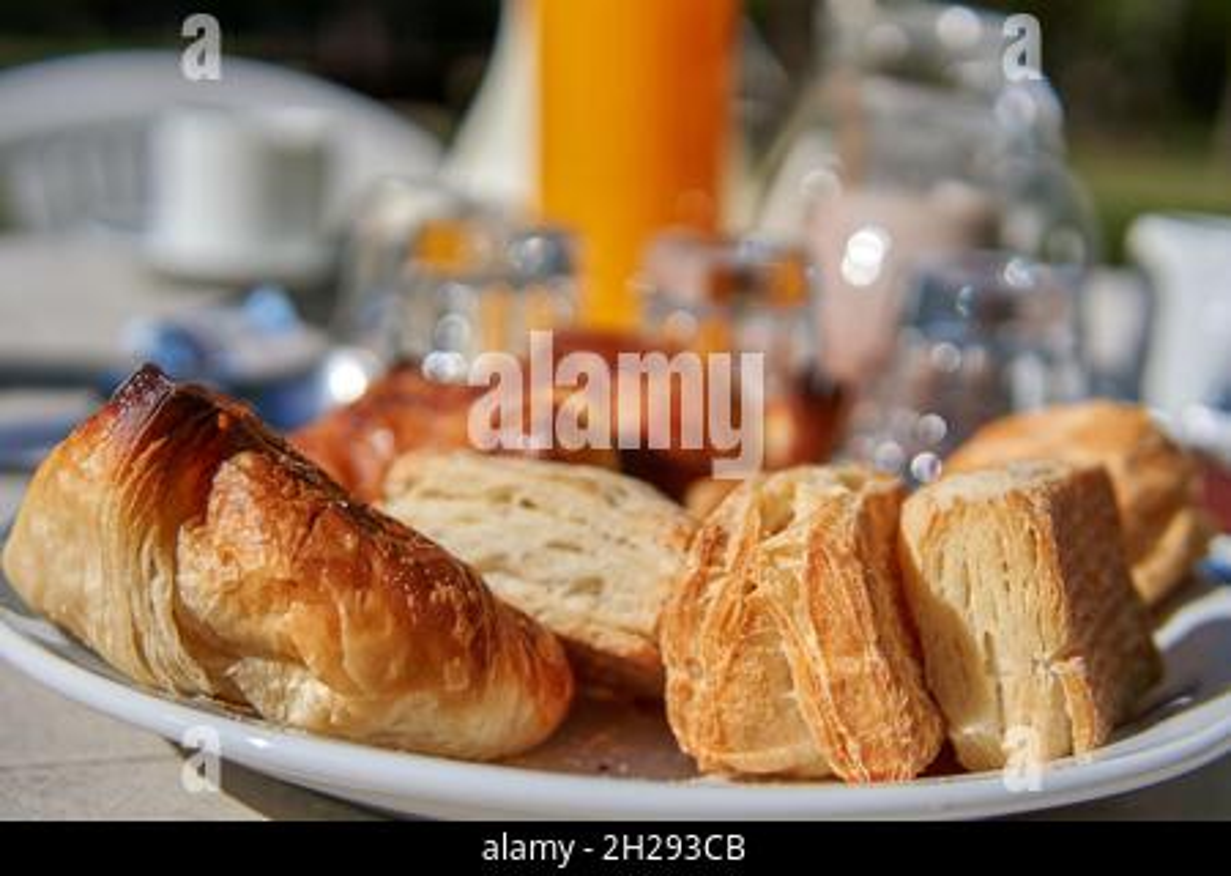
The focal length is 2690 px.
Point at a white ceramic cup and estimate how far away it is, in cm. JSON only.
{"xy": [239, 195], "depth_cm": 127.9}
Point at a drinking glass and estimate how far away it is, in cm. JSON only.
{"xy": [969, 357], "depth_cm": 97.2}
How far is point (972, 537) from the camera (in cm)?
68.7
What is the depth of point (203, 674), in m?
0.674
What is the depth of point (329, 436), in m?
0.798
